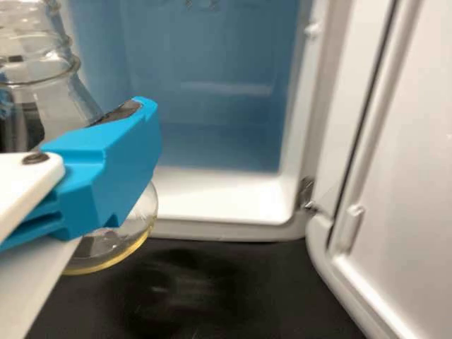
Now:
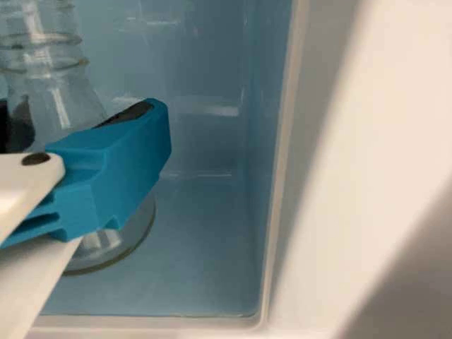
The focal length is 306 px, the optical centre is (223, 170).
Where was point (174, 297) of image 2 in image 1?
[240, 166]
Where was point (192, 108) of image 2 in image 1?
[246, 83]
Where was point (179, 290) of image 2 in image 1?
[242, 164]
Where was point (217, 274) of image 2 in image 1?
[259, 160]
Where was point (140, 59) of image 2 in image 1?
[221, 56]
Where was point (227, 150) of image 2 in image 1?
[263, 108]
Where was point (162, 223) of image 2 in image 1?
[228, 142]
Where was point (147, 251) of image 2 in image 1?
[223, 151]
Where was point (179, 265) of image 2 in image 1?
[240, 157]
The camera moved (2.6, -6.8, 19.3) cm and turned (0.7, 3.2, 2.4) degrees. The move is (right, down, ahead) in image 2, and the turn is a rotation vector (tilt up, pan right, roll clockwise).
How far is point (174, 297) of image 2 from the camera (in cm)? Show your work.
Match in image 1: (240, 166)
Lens distortion: small
Corrected for the turn = (240, 166) rotated by (-0.7, -3.2, -2.4) degrees = (223, 169)
Disparity in y = 169 - 297 = -128 px
Pixels from centre = 169 - 170 = -1 px
Depth = (focal length * move down - pixels from centre * move ahead) / disparity = (306 * (-6.8) - (-1) * 19.3) / (-128) = (-2080.8 - (-19.3)) / (-128) = -2061.5 / (-128) = 16.1 cm
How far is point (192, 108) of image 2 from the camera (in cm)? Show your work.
Match in image 1: (246, 83)
Lens distortion: small
Corrected for the turn = (246, 83) rotated by (-0.7, -3.2, -2.4) degrees = (225, 87)
Disparity in x = 225 - 192 = 33 px
Pixels from centre = 225 - 223 = 2 px
Depth = (focal length * move right - pixels from centre * move ahead) / disparity = (306 * 2.6 - 2 * 19.3) / 33 = (795.6 - 38.6) / 33 = 757 / 33 = 22.9 cm
